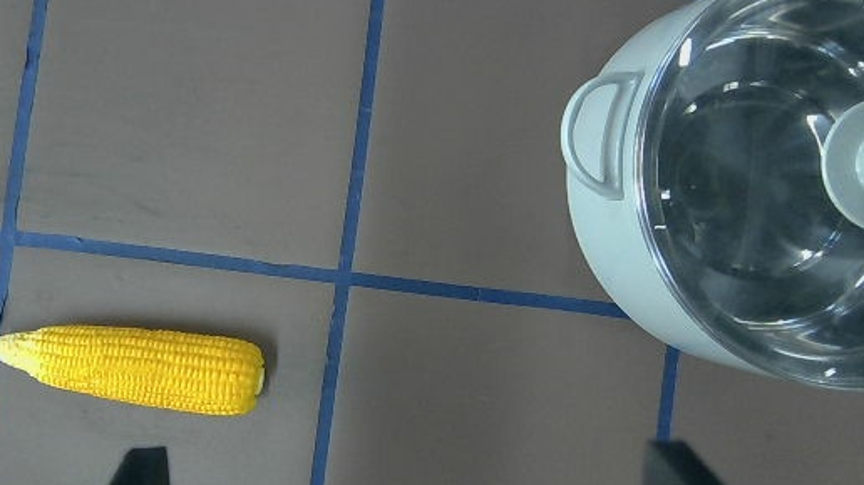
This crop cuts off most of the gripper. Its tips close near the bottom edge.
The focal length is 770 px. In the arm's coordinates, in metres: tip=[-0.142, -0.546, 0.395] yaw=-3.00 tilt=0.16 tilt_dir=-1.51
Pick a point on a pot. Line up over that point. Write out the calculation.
Pot: pixel (715, 144)
Where the gripper would land: (350, 294)
Offset right in the picture ~ 0.244 m
Offset up in the picture ~ 0.101 m
Picture right, in the arm's axes = (cos(yaw), sin(yaw)) = (cos(-3.00), sin(-3.00)) = (-0.990, -0.141)
Picture up, in the arm's axes = (-sin(yaw), cos(yaw)) = (0.141, -0.990)
Move = offset right * picture right + offset up * picture up = 0.244 * (-0.990, -0.141) + 0.101 * (0.141, -0.990) = (-0.227, -0.134) m
New position = tip + move = (-0.142, -0.546) + (-0.227, -0.134) = (-0.369, -0.680) m
Distance to move = sqrt((-0.227)**2 + (-0.134)**2) = 0.264 m
Lined up before the move (within 0.02 m)? 0.264 >= 0.02, so no
